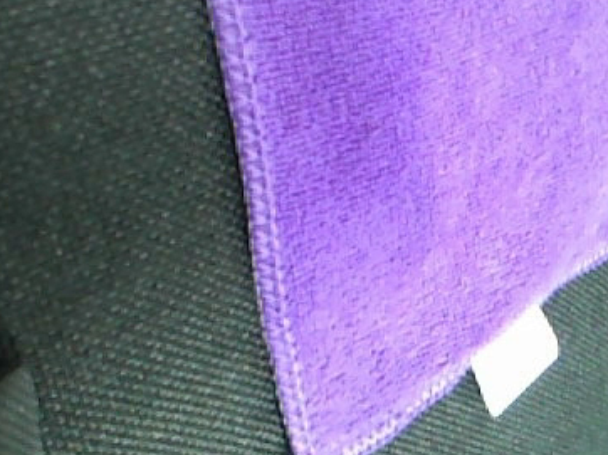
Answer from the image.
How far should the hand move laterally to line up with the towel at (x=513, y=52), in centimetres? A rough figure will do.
Maybe 3 centimetres right.
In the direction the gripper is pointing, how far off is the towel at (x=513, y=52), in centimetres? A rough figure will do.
Approximately 7 centimetres.
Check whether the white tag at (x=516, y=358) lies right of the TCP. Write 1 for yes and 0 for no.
1
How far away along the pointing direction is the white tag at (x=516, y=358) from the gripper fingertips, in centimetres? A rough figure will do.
Approximately 7 centimetres.
